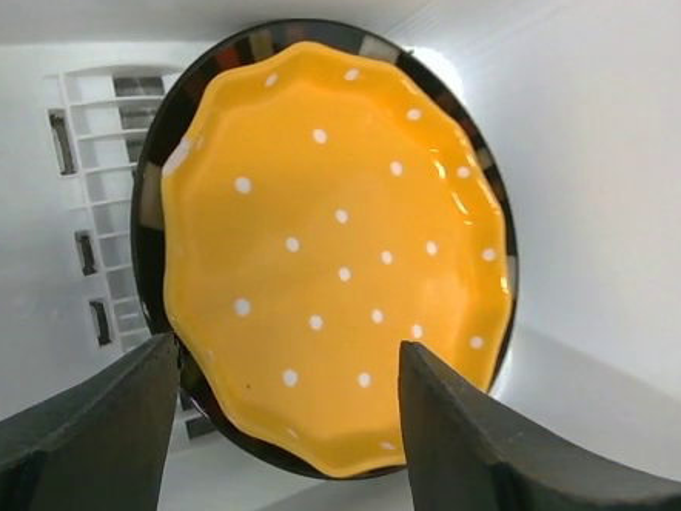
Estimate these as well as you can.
- which is nearer, the orange scalloped plate located at [339, 254] or the dark-rimmed round plate located at [147, 223]
- the dark-rimmed round plate
- What's the distance to the spot at [621, 502] from the camera position?
- about 4.2 cm
- Check which of the spot at [419, 42] and the spot at [663, 6] is farther from the camera.
- the spot at [419, 42]
- i need the depth for the spot at [242, 467]
- about 29.0 cm
- Measured from the camera, is the spot at [632, 424] farther than the spot at [62, 348]? (Y/N)
- Y
- camera to the spot at [161, 179] distance pls
- about 24.2 cm
